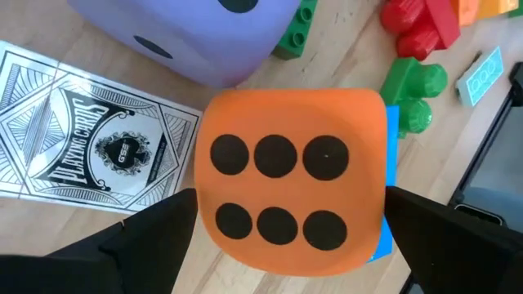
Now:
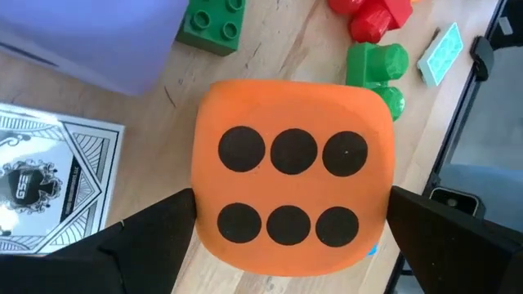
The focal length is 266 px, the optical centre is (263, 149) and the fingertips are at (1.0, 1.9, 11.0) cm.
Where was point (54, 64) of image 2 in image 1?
[168, 57]
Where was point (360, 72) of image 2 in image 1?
[396, 85]
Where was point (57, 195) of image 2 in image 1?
[147, 163]
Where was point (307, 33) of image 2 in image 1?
[359, 46]
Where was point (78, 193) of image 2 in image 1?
[162, 164]
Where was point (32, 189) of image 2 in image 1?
[130, 155]
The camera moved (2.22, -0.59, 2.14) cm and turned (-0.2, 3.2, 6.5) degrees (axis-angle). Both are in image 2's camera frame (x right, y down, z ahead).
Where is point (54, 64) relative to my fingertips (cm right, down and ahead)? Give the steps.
In image 1: (168, 57)
Lens distortion: small
Corrected for the turn = (168, 57) rotated by (0.2, -3.2, -6.5) degrees = (141, 66)
Parallax in x = 141 − 54 = 87 px
Pixels from centre = 141 − 263 = -122 px
Depth = (focal length × move right − pixels from centre × move ahead) ÷ parallax = (266 × 2.22 − (-122) × 2.14) ÷ 87 = (590.52 − (-261.08)) ÷ 87 = 851.6 ÷ 87 = 9.8 cm
Right of the camera = (x − centre x) × depth ÷ focal length = (54 − 263) × 9.8 ÷ 266 = -7.7 cm
Down from the camera = (y − centre y) × depth ÷ focal length = (64 − 149) × 9.8 ÷ 266 = -3.1 cm
From the fingertips = (right, down, depth) − fingertips = (-7.7, -3.1, 9.8) − (1.0, 1.9, 11.0) = (-8.7, -5.0, -1.2) cm
Between the fingers? no
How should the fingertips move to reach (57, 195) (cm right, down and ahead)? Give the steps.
In image 1: (147, 163)
Lens distortion: small
Corrected for the turn = (147, 163) rotated by (0.2, -3.2, -6.5) degrees = (131, 177)
Parallax in x = 131 − 57 = 74 px
Pixels from centre = 131 − 263 = -132 px
Depth = (focal length × move right − pixels from centre × move ahead) ÷ parallax = (266 × 2.22 − (-132) × 2.14) ÷ 74 = (590.52 − (-282.48)) ÷ 74 = 873 ÷ 74 = 11.8 cm
Right of the camera ≈ -9.3 cm
Down from the camera ≈ 2.1 cm
From the fingertips = (right, down, depth) − fingertips = (-9.3, 2.1, 11.8) − (1.0, 1.9, 11.0) = (-10.3, 0.2, 0.8) cm
Between the fingers? no
